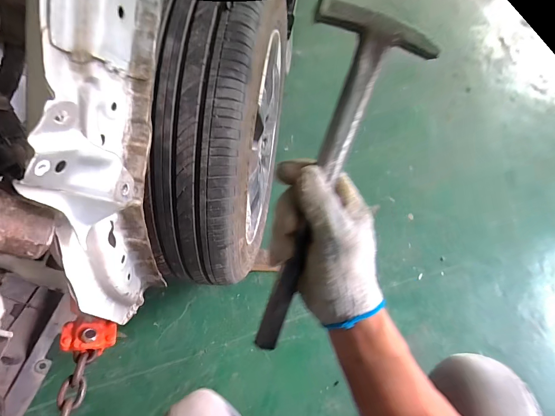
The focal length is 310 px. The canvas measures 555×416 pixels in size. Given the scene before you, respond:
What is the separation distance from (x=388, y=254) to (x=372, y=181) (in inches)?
10.68

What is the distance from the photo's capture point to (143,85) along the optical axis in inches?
11.31

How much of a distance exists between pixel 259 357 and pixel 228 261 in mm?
366

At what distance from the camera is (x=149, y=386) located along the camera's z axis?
2.364 ft

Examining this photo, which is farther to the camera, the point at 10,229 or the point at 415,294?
the point at 415,294

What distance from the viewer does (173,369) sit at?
74.5cm

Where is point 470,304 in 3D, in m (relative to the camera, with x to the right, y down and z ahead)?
(0.531, 0.269, 0.867)

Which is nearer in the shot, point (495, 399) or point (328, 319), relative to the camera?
point (328, 319)

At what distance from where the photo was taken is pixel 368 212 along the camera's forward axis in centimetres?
27.5

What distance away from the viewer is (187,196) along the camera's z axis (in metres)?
0.435

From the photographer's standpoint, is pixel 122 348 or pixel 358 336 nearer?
pixel 358 336

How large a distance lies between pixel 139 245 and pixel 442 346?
81.2cm

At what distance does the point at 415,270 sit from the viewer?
0.932 meters

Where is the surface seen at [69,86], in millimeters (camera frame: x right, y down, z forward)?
(-161, -94, 238)

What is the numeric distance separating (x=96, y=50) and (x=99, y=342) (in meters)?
0.322

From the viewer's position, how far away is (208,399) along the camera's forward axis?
1.708 feet

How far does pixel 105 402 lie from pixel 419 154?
118.7 centimetres

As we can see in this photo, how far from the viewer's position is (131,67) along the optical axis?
0.921 feet

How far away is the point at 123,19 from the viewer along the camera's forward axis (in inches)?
10.29

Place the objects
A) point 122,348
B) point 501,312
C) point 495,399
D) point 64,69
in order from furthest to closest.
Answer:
point 501,312, point 122,348, point 495,399, point 64,69

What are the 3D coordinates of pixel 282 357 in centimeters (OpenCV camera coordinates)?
(1.3, 37.4, 75.3)

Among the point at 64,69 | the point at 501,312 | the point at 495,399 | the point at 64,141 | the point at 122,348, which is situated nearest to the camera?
the point at 64,141

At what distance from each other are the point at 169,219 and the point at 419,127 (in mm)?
1019
